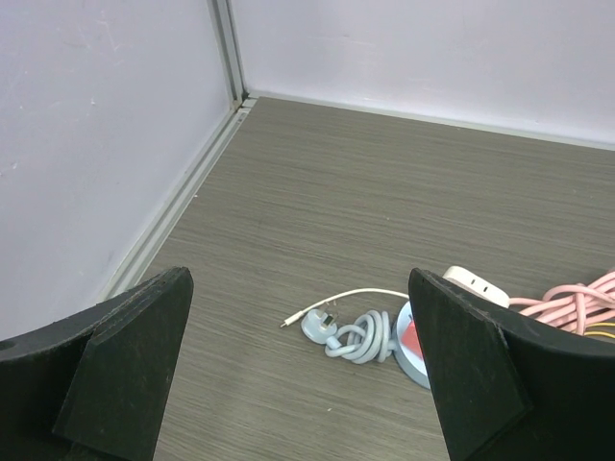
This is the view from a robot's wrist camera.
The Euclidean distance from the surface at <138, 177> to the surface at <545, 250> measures 0.553 meters.
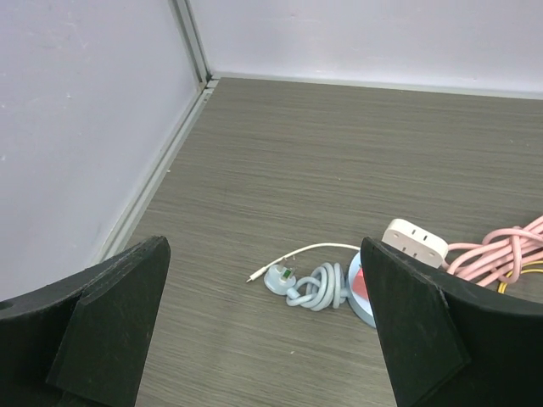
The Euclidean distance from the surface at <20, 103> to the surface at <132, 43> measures 0.217 meters.
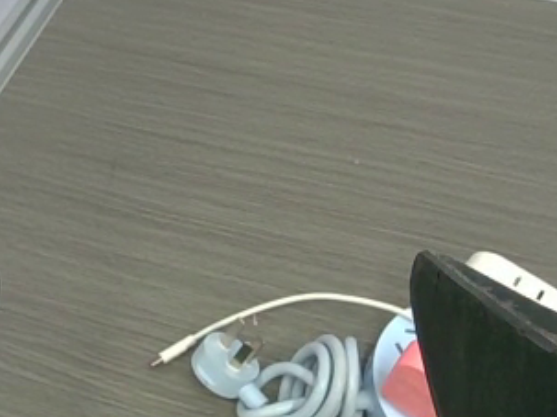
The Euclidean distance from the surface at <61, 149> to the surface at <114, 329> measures 0.153 meters.
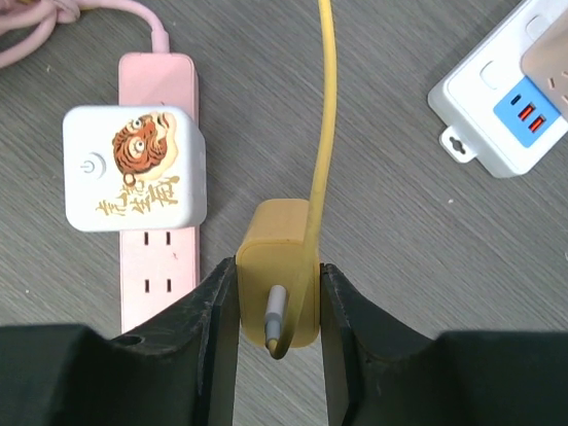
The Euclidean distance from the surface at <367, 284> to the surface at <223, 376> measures 0.182 meters.
